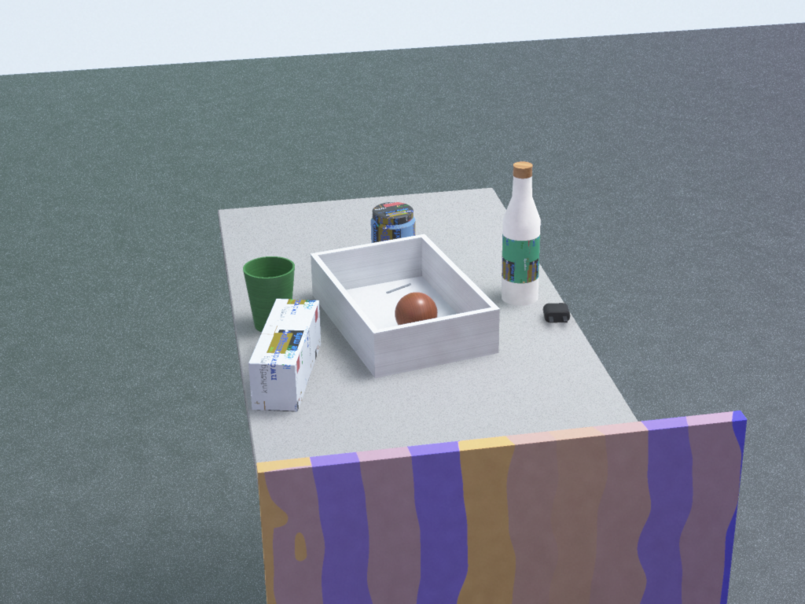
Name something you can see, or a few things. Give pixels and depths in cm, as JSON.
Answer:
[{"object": "plug", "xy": [556, 312], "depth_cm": 220.4}, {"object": "box", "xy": [284, 355], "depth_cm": 197.3}]

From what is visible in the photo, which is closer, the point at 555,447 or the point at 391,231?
the point at 555,447

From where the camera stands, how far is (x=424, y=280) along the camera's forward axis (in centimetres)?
235.3

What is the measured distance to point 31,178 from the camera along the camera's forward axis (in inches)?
207.99

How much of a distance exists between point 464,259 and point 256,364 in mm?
590

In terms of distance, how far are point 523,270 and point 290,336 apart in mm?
428

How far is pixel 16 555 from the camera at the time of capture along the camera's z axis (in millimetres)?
3181

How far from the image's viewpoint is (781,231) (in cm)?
473.0

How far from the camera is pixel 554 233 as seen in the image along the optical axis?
15.578ft

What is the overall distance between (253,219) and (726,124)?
3.52m

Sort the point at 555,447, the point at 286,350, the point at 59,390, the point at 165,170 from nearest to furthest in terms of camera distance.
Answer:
the point at 555,447 → the point at 286,350 → the point at 59,390 → the point at 165,170

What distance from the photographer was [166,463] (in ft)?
11.52

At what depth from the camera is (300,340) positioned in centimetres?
201.4

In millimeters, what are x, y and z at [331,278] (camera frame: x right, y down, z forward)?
(-112, -38, 2200)

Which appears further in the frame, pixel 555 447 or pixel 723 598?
pixel 723 598

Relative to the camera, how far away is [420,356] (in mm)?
2079

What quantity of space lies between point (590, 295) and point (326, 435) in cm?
249.9

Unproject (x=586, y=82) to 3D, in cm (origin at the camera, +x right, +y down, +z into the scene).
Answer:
(81.4, -97.4, 622.1)
